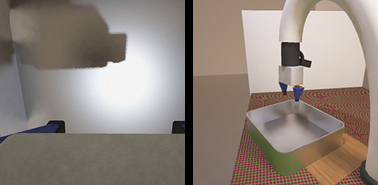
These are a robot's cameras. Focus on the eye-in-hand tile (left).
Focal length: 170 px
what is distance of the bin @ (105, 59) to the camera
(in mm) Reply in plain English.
Somewhere near 229 millimeters.
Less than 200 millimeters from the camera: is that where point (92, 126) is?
No
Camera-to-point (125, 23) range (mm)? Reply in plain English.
Point (125, 23) sits about 216 millimeters away.
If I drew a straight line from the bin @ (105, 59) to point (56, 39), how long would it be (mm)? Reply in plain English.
68 millimeters or so.
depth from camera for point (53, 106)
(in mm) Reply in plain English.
It's 248 millimeters away.
